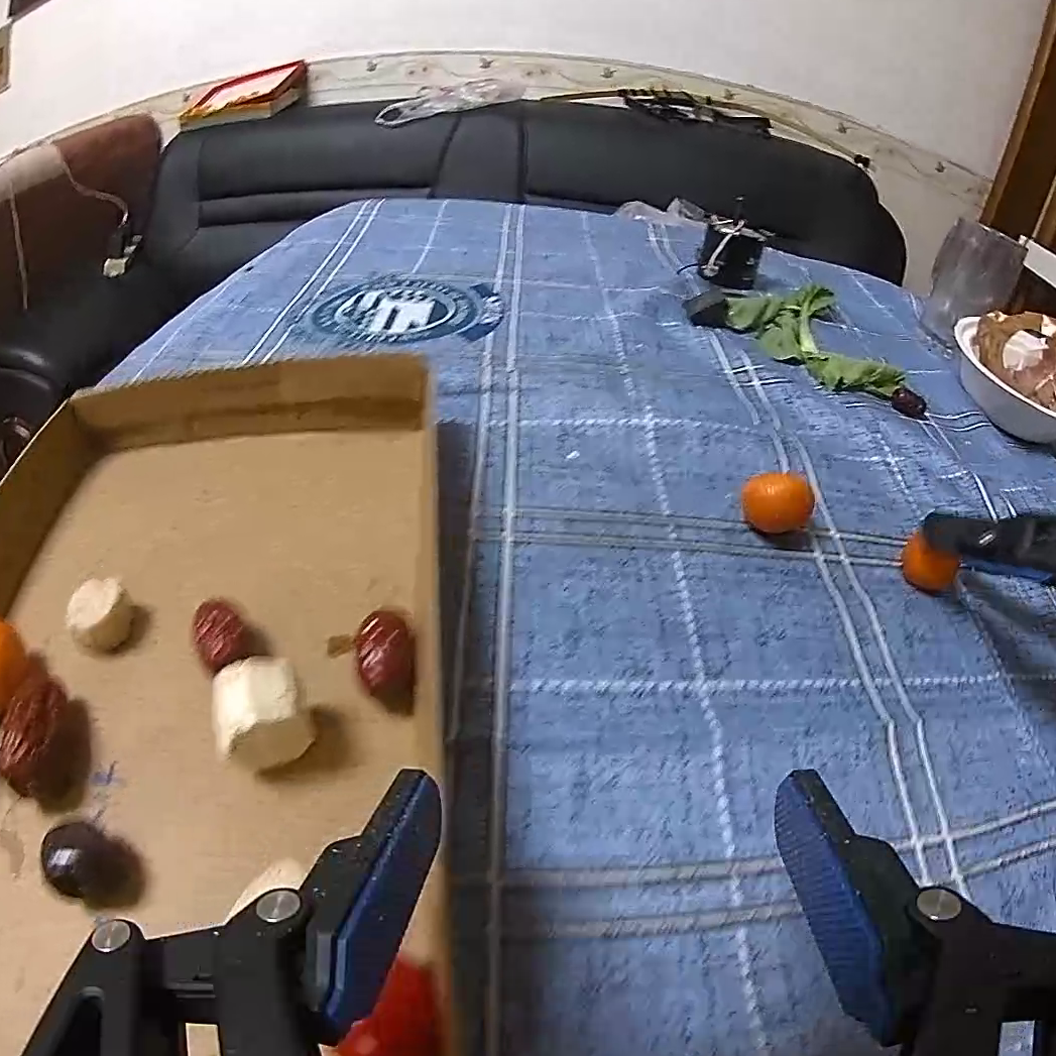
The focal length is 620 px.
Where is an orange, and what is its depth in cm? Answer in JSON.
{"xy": [777, 503], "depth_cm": 26.0}
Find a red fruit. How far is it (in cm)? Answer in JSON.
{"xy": [390, 1041], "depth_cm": 10.3}
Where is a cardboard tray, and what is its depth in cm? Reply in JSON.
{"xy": [284, 490], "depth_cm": 24.0}
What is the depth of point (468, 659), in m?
0.207
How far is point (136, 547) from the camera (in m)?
0.204
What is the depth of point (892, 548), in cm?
29.1
